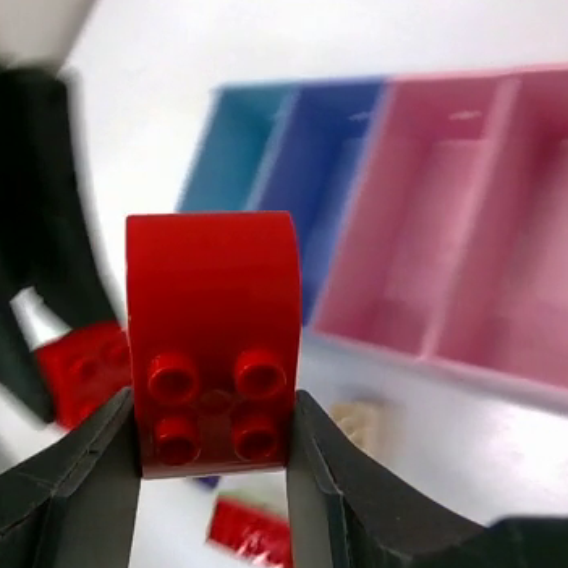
Is the width of the chunky red lego seen at (212, 277) shorter than 2 cm?
Answer: no
To end up at the chunky red lego seen at (212, 277), should the wider pink tray seen at (486, 266) be nudged left or right?
Answer: left
With the camera as the reference point, is the wider pink tray seen at (486, 266) farther or closer than the chunky red lego seen at (212, 277)?
Answer: farther
